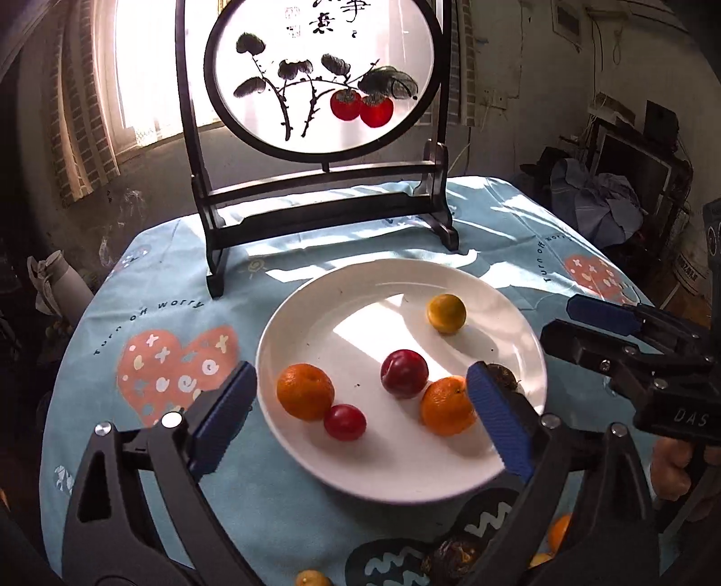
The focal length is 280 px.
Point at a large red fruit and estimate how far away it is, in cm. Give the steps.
Position in the image: (404, 371)
Edges: (390, 392), (419, 354)
Apparent span = sqrt((419 - 390)^2 + (392 - 354)^2) = 48 px
True span ≈ 3.7 cm
Depth = focal length * true span / apparent span = 280 * 3.7 / 48 = 21.6 cm
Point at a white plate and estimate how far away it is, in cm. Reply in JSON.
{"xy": [341, 324], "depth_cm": 28.3}
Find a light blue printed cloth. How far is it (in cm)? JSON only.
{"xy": [184, 350], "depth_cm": 24.6}
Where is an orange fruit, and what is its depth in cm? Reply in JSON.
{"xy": [304, 389], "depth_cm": 18.6}
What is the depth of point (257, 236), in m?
0.371
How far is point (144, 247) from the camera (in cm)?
41.4
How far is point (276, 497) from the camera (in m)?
0.155
